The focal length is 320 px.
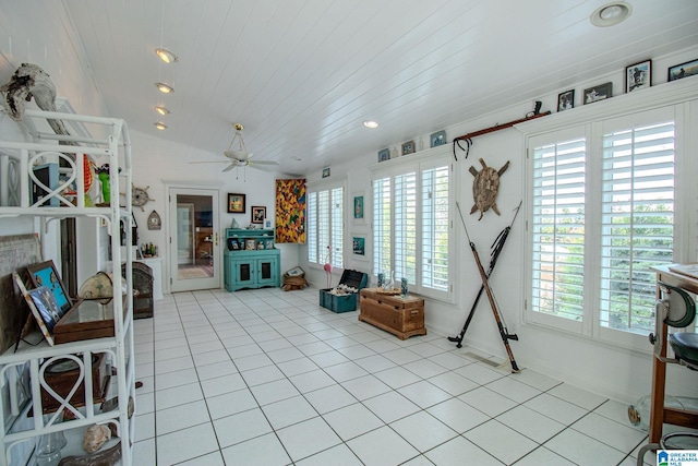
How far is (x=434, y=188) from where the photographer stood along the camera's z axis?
401 centimetres

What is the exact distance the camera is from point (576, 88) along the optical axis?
8.86 ft

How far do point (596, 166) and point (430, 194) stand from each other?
1.77 m

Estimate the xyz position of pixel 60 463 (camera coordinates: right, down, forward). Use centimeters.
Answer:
(-158, 126, 178)

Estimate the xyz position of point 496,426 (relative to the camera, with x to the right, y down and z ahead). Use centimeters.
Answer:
(102, 133, 223)

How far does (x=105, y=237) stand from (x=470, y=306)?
5.12 metres

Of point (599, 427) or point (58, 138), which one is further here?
point (599, 427)

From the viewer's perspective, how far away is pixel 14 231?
157 centimetres

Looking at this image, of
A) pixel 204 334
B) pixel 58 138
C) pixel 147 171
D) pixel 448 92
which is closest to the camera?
pixel 58 138

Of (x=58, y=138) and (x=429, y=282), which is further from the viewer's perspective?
(x=429, y=282)

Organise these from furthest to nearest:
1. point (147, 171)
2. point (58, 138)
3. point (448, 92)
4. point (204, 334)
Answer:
point (147, 171) > point (204, 334) > point (448, 92) > point (58, 138)

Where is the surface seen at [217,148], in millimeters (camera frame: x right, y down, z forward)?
(-2599, -1661, 6398)

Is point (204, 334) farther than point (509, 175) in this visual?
Yes

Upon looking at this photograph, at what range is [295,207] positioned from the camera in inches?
292

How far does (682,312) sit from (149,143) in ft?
24.8

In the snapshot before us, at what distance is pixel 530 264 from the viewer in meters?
3.03

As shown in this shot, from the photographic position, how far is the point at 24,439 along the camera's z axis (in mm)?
1321

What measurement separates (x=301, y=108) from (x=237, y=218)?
413 centimetres

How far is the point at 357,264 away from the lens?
5668 mm

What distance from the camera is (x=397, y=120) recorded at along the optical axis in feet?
12.4

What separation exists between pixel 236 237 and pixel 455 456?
6.06 meters

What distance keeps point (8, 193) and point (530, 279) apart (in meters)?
3.66

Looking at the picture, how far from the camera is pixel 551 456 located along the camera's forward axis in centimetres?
194
